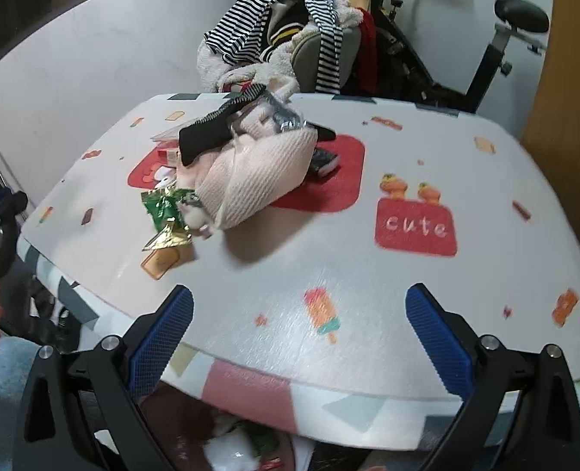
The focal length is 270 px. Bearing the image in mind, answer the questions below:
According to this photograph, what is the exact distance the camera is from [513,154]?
0.342 m

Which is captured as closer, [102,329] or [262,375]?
[262,375]

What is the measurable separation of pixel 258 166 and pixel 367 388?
0.692 ft

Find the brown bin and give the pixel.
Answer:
[196,454]

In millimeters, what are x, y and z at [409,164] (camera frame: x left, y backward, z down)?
(-169, -340, -99)

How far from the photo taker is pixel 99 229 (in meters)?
0.320

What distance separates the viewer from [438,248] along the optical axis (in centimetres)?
24.8

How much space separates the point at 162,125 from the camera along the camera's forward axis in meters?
0.510

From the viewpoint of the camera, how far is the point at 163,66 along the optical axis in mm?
892

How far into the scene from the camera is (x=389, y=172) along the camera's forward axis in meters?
0.331

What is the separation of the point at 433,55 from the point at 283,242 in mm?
1274

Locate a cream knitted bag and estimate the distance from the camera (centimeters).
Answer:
[257,179], 23.1 centimeters

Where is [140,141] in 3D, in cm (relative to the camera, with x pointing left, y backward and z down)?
(32.1, -47.4, -19.3)

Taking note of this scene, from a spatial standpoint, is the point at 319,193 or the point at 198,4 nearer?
the point at 319,193

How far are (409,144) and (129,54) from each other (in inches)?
44.86

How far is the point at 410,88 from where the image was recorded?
77.0cm

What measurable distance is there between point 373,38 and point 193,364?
1014mm

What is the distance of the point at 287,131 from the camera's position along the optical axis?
0.826 feet
